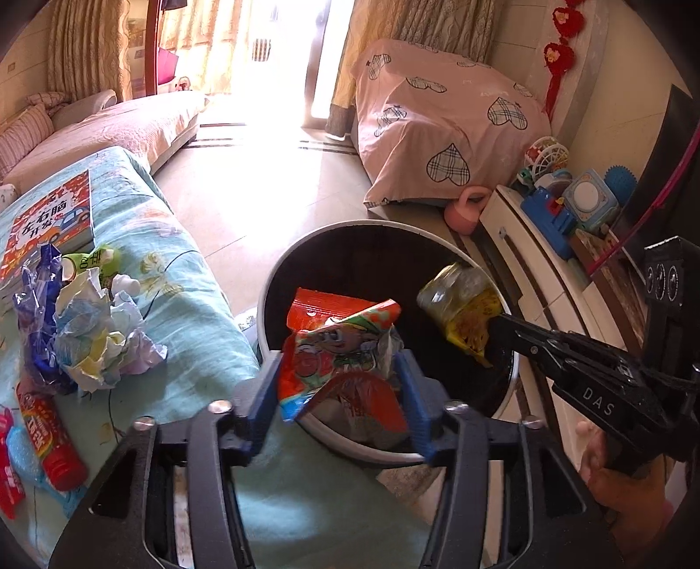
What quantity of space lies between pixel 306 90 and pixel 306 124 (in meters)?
0.290

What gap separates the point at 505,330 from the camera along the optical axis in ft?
0.490

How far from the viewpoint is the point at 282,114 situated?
2.093 m

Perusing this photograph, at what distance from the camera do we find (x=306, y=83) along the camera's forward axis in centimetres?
158.6

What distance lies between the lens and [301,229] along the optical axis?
104.6cm

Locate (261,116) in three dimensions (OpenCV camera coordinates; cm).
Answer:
(-67.0, -152.3, 199.5)

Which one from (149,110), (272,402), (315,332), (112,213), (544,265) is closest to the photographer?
(272,402)

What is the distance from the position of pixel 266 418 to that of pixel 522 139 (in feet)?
4.225

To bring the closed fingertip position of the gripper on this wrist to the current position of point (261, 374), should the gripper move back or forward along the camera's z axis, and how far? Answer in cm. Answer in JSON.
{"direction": "back", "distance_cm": 3.3}

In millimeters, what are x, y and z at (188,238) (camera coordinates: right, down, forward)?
(-152, -51, 245)

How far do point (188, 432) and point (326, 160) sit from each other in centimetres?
165.4

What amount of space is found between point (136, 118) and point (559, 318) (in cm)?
194.9

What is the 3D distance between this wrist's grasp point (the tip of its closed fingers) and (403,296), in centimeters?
17.3

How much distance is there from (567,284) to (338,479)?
890 mm

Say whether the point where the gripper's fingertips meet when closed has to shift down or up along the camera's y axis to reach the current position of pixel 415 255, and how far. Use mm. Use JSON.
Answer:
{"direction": "up", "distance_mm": 67}

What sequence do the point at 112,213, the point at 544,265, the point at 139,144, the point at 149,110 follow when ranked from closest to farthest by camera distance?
the point at 112,213
the point at 544,265
the point at 139,144
the point at 149,110

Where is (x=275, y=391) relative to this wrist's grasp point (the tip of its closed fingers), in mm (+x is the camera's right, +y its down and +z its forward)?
(-24, 6, -32)

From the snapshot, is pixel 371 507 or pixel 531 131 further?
pixel 531 131

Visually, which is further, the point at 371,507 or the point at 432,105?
the point at 432,105

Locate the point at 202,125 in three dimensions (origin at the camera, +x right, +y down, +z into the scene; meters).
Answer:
(-1.107, -1.333, 1.727)

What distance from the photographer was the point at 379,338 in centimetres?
11.9

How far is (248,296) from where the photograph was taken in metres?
0.808

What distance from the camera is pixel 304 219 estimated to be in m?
1.090

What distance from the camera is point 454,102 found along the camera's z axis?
0.944 m

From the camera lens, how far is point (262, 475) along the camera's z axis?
11.9 cm

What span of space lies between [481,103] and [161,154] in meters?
1.600

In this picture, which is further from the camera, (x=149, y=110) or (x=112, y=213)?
(x=149, y=110)
